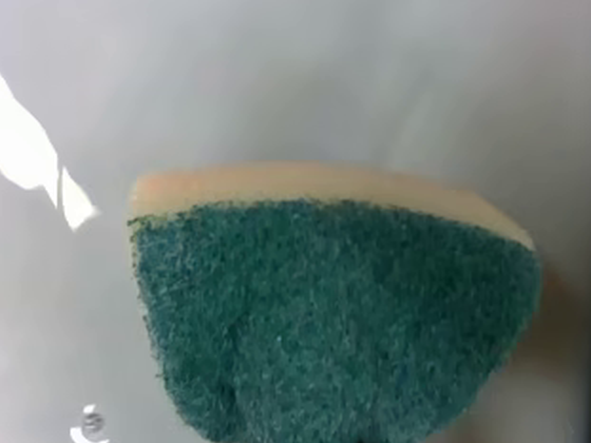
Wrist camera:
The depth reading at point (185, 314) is 3.3 in.
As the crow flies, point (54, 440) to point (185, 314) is 2.7 in.
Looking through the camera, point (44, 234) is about 5.1 in away.
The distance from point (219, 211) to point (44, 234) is 2.4 in.
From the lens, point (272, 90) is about 5.0 in away.
